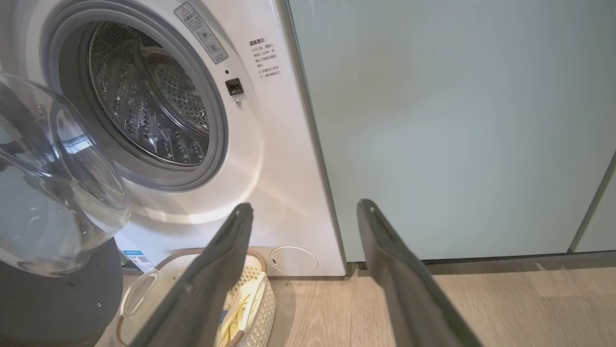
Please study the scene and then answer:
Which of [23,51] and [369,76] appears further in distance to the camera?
[23,51]

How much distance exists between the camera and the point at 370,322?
0.515 metres

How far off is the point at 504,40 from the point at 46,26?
620 mm

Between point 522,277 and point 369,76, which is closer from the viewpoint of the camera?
point 369,76

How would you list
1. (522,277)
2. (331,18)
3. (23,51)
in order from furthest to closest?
(522,277) → (23,51) → (331,18)

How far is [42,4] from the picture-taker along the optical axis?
0.333m

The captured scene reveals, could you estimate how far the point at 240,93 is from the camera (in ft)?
1.235

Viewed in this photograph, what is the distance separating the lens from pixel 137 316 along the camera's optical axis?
0.505 metres

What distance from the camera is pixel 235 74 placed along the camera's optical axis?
0.362 metres

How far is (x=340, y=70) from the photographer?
12.81 inches

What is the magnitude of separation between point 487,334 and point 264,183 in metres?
0.495

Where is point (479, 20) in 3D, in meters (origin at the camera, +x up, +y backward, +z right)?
(0.170, -0.277, 0.190)

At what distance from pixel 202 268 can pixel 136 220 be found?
63.0 cm

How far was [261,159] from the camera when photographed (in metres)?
0.423

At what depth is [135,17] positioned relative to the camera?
0.330 metres

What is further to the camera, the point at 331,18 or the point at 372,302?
the point at 372,302

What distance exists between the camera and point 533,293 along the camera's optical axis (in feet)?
1.630

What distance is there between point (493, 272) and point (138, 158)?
2.647ft

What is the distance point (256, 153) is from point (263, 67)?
0.148 metres

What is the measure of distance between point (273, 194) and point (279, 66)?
222mm

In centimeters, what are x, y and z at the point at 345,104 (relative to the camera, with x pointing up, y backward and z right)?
(9.4, -35.0, 5.0)

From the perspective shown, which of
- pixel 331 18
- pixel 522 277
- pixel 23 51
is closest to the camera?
pixel 331 18

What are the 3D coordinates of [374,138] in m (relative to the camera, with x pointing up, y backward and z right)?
(0.050, -0.374, 0.097)
